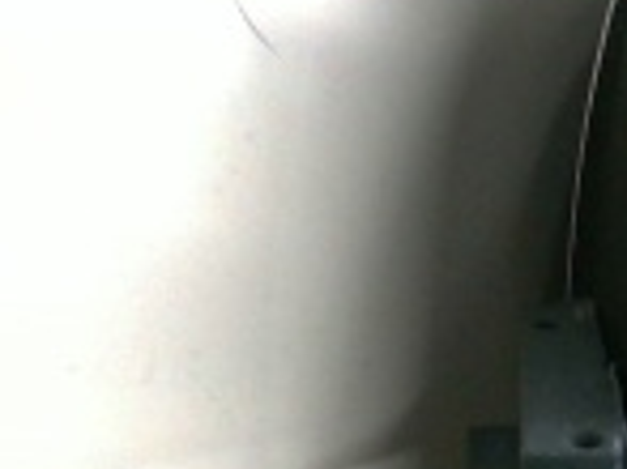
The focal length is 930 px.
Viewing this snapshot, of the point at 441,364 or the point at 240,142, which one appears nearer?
the point at 240,142

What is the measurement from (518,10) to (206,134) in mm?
61

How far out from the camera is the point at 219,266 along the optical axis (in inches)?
3.25

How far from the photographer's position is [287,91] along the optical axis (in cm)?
8.9

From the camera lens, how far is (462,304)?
0.117 m

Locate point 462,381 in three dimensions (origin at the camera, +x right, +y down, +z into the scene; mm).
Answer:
(17, 17, 105)

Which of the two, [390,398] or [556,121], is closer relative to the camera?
[390,398]

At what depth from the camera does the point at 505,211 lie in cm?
11.8

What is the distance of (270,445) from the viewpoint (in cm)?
8.9

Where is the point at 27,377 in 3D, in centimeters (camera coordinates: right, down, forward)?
(-1.9, 1.0, 6.9)

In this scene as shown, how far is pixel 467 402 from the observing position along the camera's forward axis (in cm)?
10.3

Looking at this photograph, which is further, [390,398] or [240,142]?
[390,398]

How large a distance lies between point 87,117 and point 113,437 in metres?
0.024

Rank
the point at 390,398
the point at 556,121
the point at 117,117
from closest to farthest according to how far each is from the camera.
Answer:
the point at 117,117
the point at 390,398
the point at 556,121

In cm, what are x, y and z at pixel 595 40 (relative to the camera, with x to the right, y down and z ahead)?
(4.4, -3.1, 14.4)

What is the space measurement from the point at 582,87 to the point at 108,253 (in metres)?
0.088

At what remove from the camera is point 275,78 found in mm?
87

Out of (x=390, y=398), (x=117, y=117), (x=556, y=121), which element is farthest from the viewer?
(x=556, y=121)

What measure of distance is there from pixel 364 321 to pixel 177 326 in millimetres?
26

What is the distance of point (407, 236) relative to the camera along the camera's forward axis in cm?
10.6

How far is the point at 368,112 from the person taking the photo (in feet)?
0.324

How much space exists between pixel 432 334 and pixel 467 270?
0.011 meters
